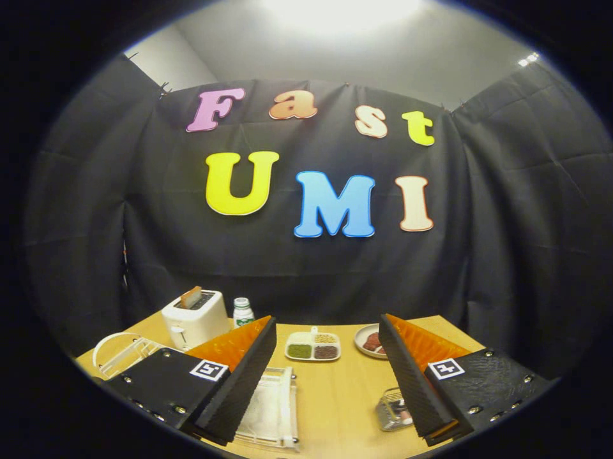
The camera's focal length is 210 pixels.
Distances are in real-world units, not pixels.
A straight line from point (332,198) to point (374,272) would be 40.9 centimetres long.
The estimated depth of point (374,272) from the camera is 85.2 centimetres.
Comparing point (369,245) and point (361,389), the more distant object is point (369,245).
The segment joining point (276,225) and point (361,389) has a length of 71.0 centimetres.
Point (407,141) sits 96.5 centimetres from the camera.
